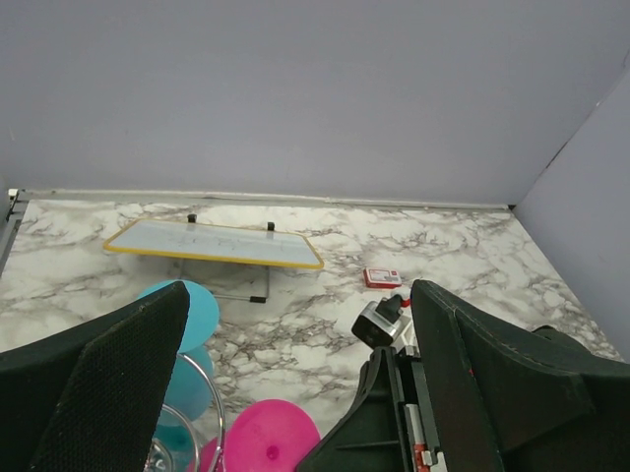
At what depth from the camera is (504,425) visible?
0.08 metres

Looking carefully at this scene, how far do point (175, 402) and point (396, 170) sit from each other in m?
0.67

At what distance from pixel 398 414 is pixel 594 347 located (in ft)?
2.30

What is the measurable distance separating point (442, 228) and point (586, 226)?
0.33 m

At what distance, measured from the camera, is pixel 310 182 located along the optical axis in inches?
33.53

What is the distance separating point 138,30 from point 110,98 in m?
0.12

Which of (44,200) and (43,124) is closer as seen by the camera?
(43,124)

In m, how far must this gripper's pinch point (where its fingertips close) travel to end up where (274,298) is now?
0.53

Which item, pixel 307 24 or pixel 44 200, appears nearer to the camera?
pixel 307 24

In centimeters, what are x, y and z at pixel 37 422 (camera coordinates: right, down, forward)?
(-5.0, 3.2, 6.8)

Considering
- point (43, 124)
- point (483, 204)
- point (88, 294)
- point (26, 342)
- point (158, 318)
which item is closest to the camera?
point (158, 318)

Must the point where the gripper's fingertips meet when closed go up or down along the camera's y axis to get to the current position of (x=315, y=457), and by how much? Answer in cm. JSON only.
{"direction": "down", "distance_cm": 13.9}

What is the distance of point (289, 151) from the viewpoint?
781mm

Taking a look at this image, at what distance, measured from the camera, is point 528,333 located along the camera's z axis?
0.299ft

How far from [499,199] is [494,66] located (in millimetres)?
415

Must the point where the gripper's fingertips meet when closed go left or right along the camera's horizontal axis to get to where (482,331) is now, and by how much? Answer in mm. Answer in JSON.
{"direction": "right", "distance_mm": 46}

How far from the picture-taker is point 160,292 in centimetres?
12.6

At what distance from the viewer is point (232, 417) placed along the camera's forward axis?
20.44 inches

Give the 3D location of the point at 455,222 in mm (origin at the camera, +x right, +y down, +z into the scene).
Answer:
(336, -46, 948)

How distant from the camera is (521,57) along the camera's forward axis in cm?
73.2

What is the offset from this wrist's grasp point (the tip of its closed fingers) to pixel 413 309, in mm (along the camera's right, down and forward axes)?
(44, 8, -2)

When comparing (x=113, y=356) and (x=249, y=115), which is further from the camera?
(x=249, y=115)

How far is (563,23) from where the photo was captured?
69.8 centimetres

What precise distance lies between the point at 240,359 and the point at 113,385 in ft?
1.67

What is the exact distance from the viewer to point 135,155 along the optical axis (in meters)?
0.71

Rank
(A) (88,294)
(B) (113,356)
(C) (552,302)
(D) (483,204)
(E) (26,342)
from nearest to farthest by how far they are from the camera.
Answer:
(B) (113,356), (E) (26,342), (A) (88,294), (C) (552,302), (D) (483,204)

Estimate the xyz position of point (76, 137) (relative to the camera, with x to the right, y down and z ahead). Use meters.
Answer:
(-0.418, -0.180, 0.659)
